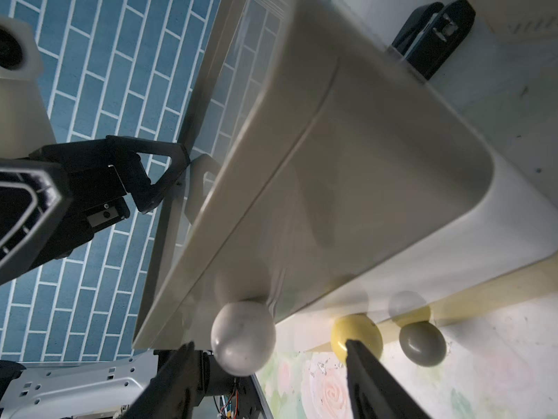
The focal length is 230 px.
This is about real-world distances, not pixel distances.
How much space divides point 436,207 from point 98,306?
2.531ft

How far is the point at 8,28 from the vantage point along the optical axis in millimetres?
132

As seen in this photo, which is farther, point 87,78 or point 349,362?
point 87,78

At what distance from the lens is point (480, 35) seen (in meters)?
0.232

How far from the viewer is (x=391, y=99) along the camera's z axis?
4.6 cm

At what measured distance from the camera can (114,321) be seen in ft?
1.997

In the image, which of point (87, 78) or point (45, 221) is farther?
point (87, 78)

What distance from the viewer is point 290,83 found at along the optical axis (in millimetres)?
41

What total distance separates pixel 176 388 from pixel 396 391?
65mm

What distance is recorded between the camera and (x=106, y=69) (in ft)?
1.649

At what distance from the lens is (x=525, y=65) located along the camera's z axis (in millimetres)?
199

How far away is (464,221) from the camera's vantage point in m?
0.067

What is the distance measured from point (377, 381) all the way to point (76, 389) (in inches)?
17.39

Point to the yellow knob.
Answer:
(355, 332)

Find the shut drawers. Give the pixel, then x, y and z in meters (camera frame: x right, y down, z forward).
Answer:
(307, 217), at (0.007, 0.002, 0.064)

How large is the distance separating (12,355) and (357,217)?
872 mm

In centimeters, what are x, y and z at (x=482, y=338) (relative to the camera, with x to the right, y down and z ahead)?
(14.6, 8.6, 17.6)

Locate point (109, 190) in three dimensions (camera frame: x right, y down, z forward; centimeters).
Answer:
(-14.3, -1.5, 18.9)

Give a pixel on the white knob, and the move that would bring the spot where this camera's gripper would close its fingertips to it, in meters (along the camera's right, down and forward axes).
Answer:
[241, 337], offset (-0.010, -0.005, 0.001)

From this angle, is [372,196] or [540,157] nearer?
[372,196]
